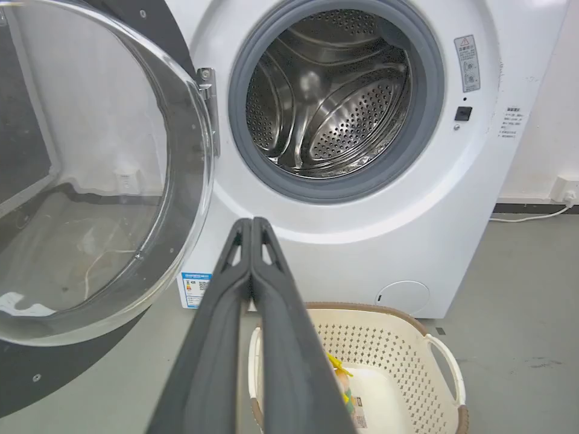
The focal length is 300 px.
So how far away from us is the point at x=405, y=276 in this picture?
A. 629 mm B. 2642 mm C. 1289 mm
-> A. 629 mm
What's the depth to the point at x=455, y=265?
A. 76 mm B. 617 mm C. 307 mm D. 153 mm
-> B. 617 mm
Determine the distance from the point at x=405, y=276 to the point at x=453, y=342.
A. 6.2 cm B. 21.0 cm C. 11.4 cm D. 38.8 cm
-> B. 21.0 cm
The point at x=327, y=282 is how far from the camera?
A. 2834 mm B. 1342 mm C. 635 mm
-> C. 635 mm
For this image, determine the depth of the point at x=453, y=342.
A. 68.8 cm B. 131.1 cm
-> A. 68.8 cm
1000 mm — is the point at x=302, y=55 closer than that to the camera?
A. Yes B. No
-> A. Yes
